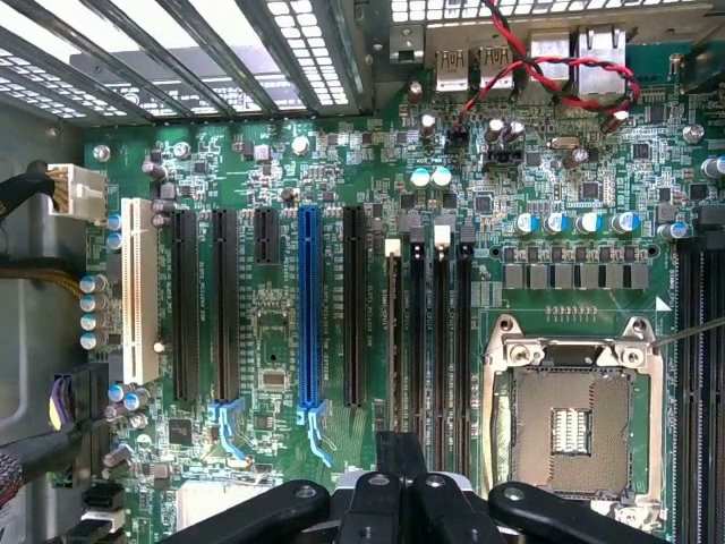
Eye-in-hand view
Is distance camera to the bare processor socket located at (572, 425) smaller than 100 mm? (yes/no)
No
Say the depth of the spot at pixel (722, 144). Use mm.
188
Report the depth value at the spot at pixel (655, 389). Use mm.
192
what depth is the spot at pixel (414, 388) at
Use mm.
202
